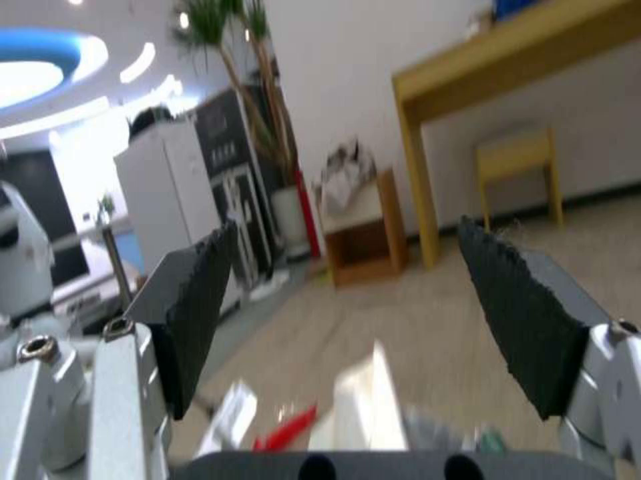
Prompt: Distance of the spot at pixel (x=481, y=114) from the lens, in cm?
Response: Close to 183.0 centimeters.

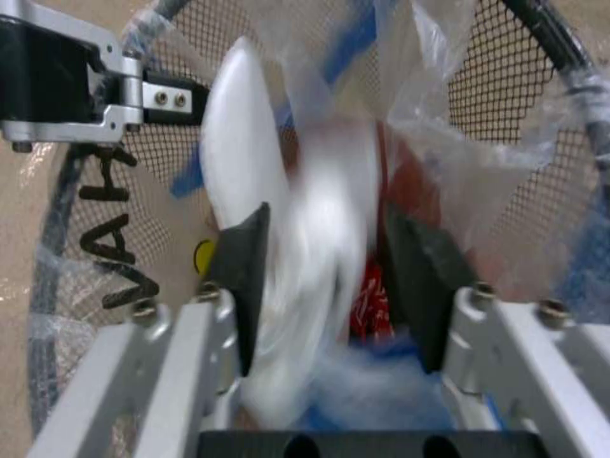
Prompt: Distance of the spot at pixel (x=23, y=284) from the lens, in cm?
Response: Close to 53.4 centimeters.

